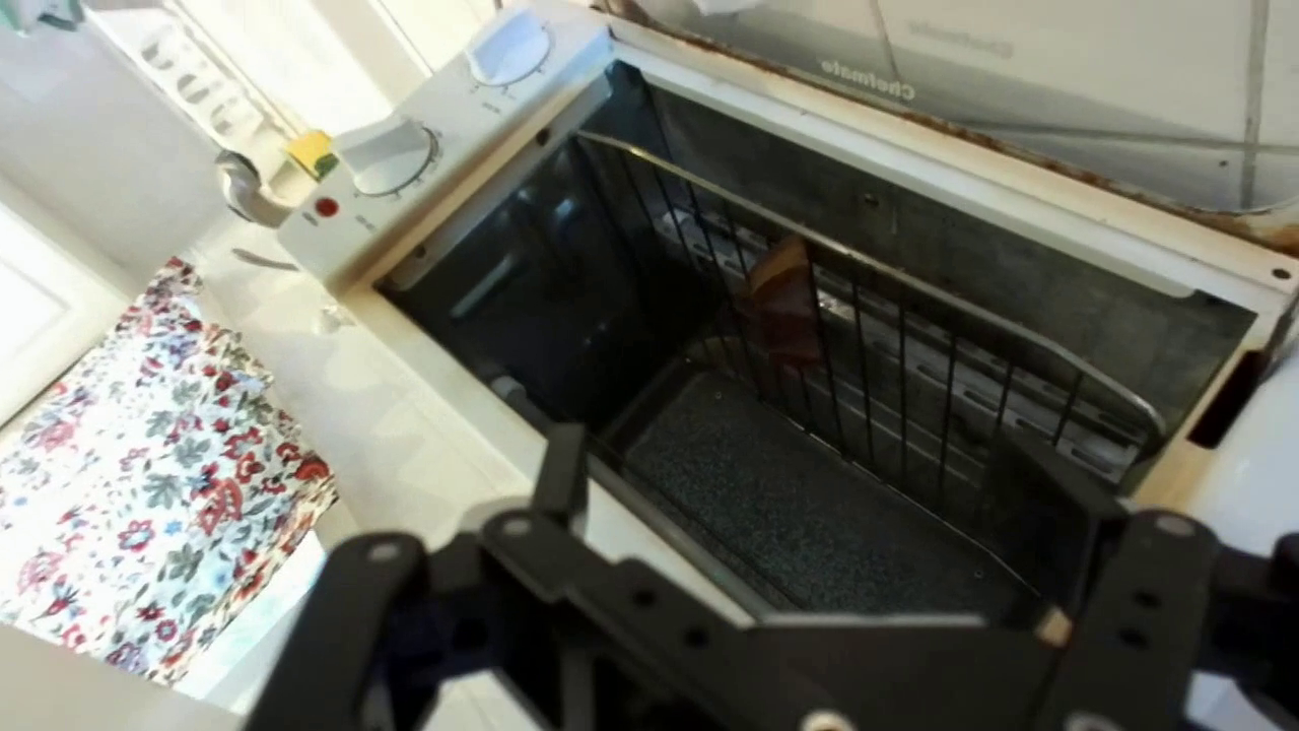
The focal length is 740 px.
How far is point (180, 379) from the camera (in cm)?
93.7
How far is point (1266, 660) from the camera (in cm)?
11.3
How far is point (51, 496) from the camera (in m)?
0.955
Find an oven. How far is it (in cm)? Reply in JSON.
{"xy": [661, 247], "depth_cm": 40.9}
